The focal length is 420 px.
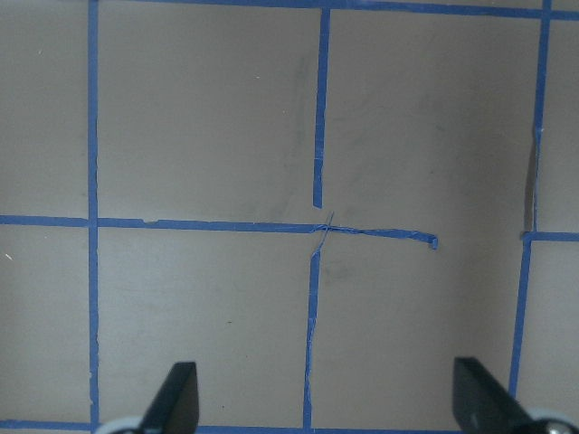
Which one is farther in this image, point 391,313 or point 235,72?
point 391,313

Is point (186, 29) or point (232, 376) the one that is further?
point (232, 376)

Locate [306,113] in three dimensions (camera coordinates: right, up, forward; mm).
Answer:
(17, 112, 449)

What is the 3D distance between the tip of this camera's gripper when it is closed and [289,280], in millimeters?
307

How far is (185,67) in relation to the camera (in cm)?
44.2

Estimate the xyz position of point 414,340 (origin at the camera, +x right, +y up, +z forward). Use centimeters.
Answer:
(14.1, -13.9, 47.7)

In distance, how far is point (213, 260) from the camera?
1.520 feet

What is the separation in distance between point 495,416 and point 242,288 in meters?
0.37

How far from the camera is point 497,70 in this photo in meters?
0.45

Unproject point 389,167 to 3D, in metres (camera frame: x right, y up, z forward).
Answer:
(0.107, 0.055, 0.457)

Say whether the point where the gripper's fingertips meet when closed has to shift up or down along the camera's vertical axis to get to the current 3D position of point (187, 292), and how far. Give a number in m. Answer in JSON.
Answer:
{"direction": "down", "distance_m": 0.024}

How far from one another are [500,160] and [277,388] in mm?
356

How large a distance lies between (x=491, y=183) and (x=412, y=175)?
0.291 ft

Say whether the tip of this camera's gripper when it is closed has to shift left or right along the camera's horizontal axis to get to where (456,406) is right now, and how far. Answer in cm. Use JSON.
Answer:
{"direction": "right", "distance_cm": 4.4}

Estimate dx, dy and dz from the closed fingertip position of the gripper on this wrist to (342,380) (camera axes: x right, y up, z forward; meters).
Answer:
(0.047, -0.127, 0.320)

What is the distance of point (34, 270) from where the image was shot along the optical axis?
0.46m

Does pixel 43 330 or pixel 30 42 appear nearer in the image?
pixel 30 42

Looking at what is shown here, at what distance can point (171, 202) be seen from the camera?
1.496ft

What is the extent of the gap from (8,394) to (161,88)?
15.20 inches

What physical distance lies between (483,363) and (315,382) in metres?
0.20

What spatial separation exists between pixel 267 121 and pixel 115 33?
18.2 centimetres

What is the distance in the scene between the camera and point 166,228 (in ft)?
1.50

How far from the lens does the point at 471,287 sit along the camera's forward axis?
472 millimetres

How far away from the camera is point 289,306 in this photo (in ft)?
1.54

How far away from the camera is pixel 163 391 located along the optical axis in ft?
0.41
